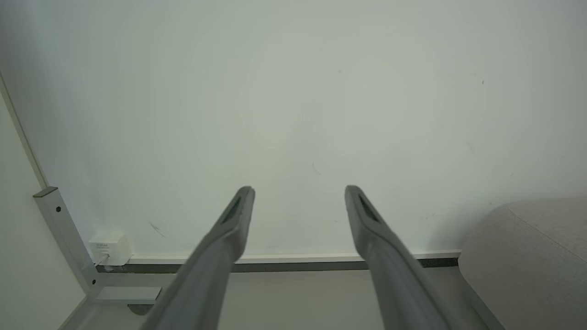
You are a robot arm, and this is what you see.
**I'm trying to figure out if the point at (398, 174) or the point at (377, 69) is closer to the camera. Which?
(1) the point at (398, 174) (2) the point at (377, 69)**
2

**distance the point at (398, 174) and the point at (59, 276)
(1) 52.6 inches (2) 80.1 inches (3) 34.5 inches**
3

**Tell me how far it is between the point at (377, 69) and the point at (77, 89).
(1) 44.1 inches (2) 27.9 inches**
2

